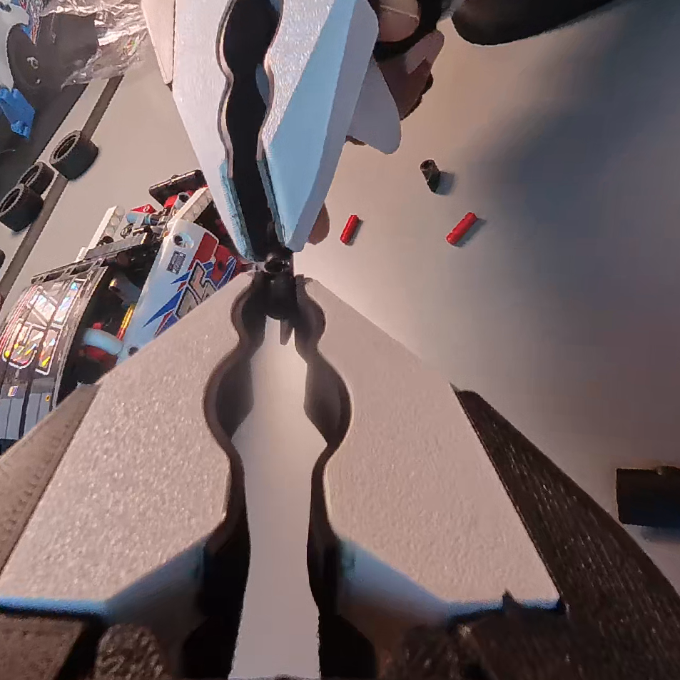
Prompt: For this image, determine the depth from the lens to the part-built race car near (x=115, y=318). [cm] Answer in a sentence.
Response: The depth of the part-built race car near (x=115, y=318) is 26.8 cm.

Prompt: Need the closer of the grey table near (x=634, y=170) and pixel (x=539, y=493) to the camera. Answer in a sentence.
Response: Out of the grey table near (x=634, y=170) and pixel (x=539, y=493), closest to the camera is pixel (x=539, y=493).

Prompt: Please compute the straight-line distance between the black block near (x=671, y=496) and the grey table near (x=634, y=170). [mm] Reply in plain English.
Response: Straight-line distance, the black block near (x=671, y=496) to the grey table near (x=634, y=170): 126 mm.

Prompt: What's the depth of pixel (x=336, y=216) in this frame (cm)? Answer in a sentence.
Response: The estimated depth of pixel (x=336, y=216) from the camera is 30.2 cm.

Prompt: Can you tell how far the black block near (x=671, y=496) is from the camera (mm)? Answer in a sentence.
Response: From the lens, the black block near (x=671, y=496) is about 162 mm away.

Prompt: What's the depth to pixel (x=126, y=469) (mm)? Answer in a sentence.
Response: The distance from the camera to pixel (x=126, y=469) is 78 mm.

